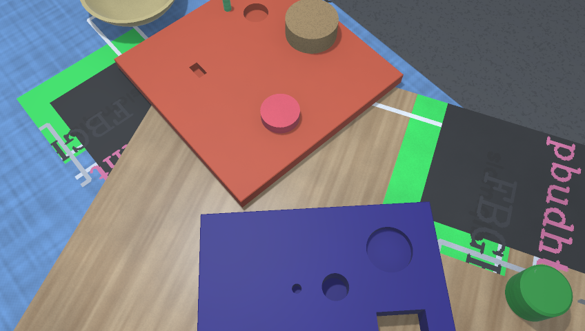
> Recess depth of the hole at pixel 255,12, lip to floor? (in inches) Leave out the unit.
0.3
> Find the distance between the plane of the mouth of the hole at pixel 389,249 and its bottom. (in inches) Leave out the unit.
0.2
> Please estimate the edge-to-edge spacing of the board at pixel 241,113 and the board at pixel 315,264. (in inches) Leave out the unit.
0.4
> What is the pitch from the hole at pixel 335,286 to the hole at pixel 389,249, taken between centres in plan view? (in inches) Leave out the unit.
1.5
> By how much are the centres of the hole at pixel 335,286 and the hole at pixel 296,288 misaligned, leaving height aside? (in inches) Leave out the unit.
0.9
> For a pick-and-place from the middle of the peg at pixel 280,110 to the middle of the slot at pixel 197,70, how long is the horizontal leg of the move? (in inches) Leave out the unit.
2.8
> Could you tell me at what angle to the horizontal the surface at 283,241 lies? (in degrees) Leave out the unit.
0
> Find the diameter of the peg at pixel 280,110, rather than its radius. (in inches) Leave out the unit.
1.0
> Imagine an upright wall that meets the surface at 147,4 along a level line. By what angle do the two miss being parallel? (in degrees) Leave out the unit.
90
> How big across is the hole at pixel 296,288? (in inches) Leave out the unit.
0.2
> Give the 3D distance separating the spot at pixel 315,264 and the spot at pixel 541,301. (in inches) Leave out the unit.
4.8
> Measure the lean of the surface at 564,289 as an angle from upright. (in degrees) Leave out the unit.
90
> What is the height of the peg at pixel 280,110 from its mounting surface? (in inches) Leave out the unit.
0.3
